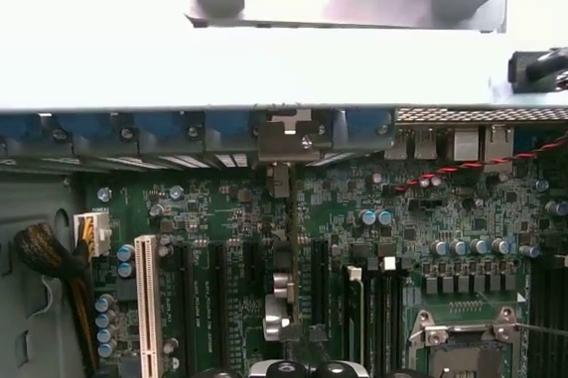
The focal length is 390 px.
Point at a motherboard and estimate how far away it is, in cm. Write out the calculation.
Pixel: (371, 263)
Endpoints: (92, 268), (531, 268)
Apparent size = 531 - 92 = 439 px
Physical size ≈ 27.5 cm
Distance from the camera = focal length · physical size / apparent size = 390 · 27.5 / 439 = 24.4 cm
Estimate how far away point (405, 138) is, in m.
0.22
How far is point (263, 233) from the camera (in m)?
0.24
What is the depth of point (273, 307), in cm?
18.5
